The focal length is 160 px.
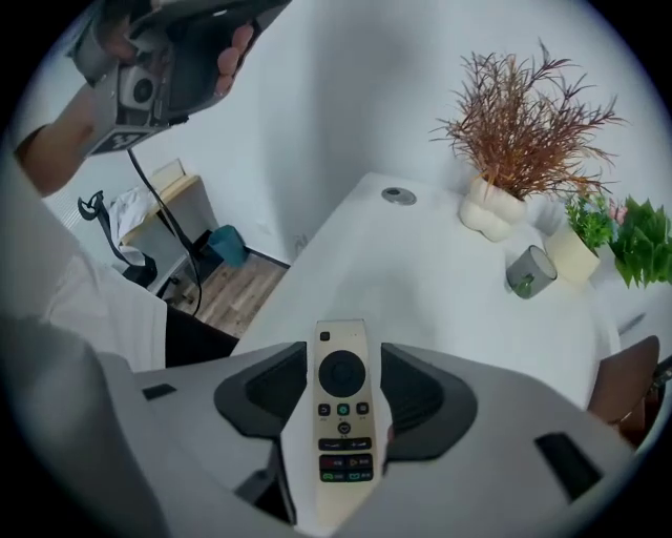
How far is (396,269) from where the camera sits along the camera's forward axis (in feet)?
0.600

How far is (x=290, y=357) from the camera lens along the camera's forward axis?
85 mm

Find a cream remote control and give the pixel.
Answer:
(341, 420)

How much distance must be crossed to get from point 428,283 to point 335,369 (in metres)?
0.136

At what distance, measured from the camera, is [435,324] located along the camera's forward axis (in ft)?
0.459

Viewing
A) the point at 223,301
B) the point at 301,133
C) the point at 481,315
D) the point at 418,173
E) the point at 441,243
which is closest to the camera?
the point at 481,315

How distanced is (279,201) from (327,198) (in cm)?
25.7

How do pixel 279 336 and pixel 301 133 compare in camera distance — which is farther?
pixel 301 133

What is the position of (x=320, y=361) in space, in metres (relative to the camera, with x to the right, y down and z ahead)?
(-0.014, 0.074, 0.114)

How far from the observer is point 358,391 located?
9.8 cm

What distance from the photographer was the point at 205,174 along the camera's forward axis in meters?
0.767

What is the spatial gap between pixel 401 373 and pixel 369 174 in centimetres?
39.9

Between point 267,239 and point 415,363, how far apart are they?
1.033 meters

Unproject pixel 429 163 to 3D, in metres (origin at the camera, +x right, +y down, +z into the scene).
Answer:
(0.208, -0.238, 0.294)

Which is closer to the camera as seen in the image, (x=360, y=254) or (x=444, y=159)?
(x=360, y=254)

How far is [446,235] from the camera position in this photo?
21.5 cm

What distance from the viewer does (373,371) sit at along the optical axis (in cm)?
12.0

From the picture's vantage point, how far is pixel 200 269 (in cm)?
129.1
